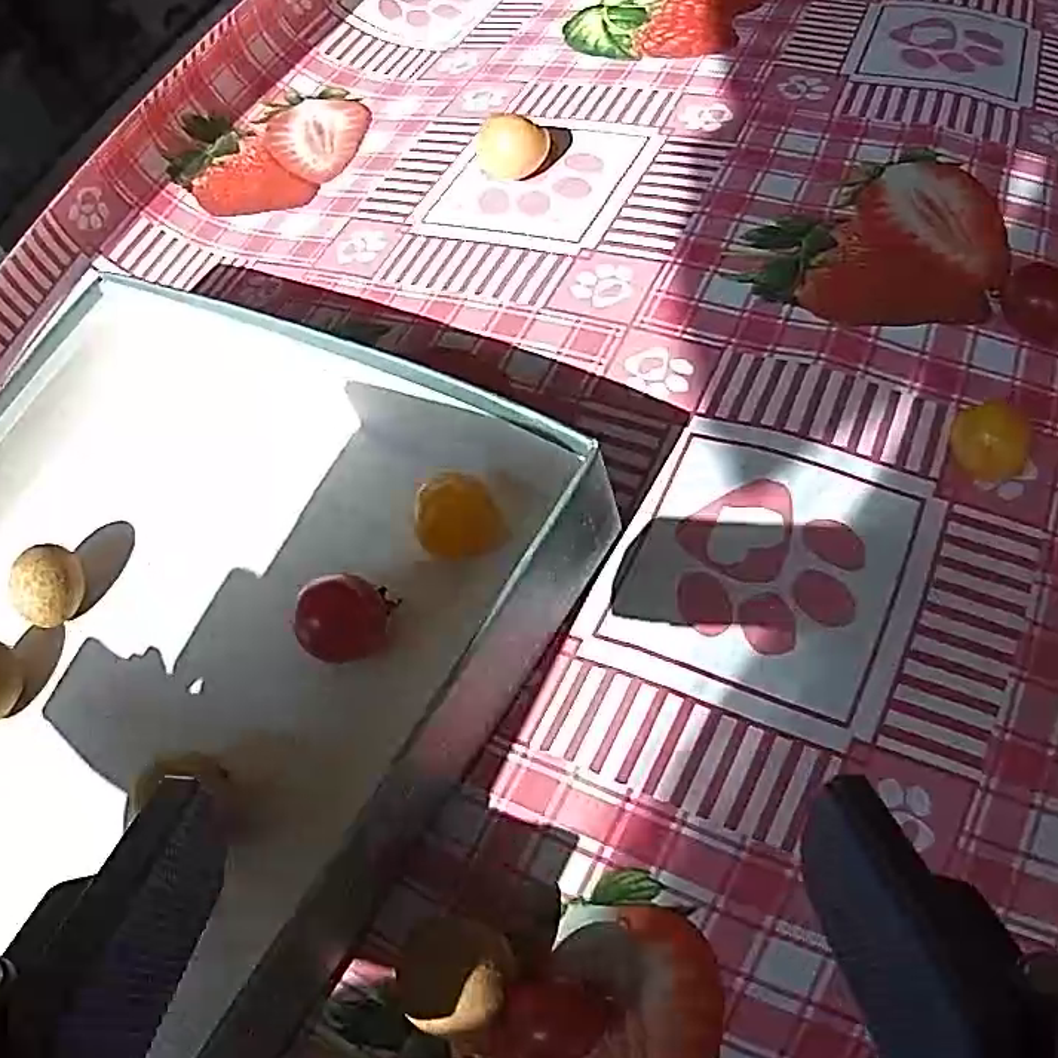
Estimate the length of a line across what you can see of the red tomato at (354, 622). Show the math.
Actual size ≈ 2.3 cm
Edges: (296, 605), (388, 632)
Apparent size = √((388 − 296)² + (632 − 605)²) = 96 px
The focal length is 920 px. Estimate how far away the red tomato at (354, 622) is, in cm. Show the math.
Depth = focal length × actual size ÷ apparent size = 920 × 2.3 ÷ 96 = 22.0 cm
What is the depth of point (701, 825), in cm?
18.3
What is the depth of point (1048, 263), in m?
0.23
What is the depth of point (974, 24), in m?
0.29
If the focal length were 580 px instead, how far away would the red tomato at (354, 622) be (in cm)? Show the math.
Depth = focal length × actual size ÷ apparent size = 580 × 2.3 ÷ 96 = 13.9 cm
